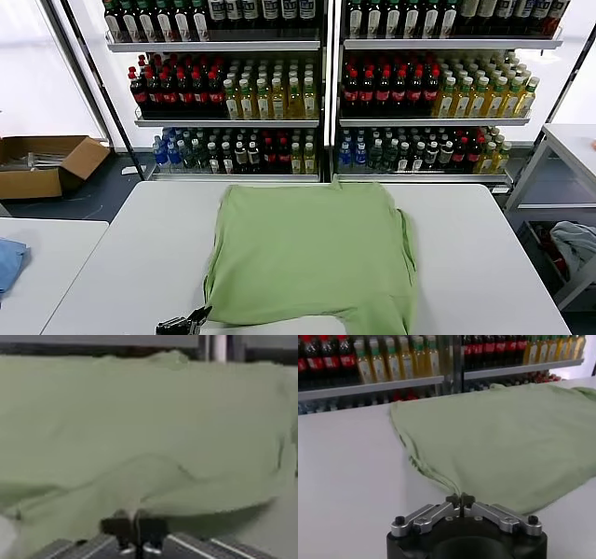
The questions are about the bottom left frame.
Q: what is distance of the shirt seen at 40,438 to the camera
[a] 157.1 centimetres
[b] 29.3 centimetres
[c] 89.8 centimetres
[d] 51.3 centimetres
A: [d] 51.3 centimetres
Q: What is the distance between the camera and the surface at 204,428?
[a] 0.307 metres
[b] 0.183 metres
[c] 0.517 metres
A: [c] 0.517 metres
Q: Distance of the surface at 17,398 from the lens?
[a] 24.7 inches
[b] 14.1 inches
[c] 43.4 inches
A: [a] 24.7 inches
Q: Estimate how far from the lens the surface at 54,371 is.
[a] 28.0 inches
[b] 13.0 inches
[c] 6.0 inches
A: [a] 28.0 inches
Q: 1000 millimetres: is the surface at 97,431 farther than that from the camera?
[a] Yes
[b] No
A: [b] No
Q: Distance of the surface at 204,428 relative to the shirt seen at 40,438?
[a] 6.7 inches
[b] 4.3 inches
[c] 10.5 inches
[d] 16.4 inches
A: [a] 6.7 inches
